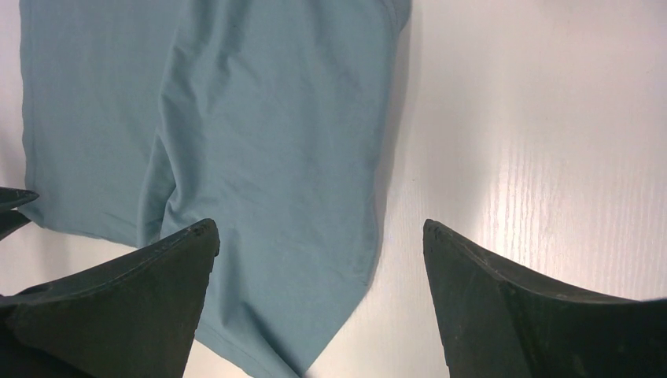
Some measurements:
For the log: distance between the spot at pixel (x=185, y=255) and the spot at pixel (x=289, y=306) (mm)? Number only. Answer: 240
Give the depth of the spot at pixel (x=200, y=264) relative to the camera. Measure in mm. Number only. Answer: 131
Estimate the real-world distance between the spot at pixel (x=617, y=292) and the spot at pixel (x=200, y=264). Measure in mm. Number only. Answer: 280
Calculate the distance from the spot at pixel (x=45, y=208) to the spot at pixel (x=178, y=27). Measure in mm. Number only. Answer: 339
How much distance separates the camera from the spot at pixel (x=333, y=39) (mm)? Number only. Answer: 300
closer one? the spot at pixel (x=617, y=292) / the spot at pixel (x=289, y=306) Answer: spot at pixel (x=617, y=292)
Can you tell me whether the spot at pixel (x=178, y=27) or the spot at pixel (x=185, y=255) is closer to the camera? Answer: spot at pixel (x=185, y=255)
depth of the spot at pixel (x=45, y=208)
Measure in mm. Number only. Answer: 478
